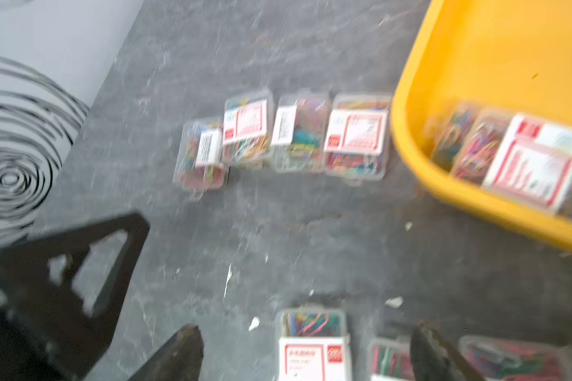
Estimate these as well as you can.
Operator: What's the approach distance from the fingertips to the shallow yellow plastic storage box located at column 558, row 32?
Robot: 0.179 m.
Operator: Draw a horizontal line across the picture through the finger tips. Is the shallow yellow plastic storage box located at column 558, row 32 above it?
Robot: Yes.
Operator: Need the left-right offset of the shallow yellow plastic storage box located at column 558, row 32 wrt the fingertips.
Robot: 0.198 m right.
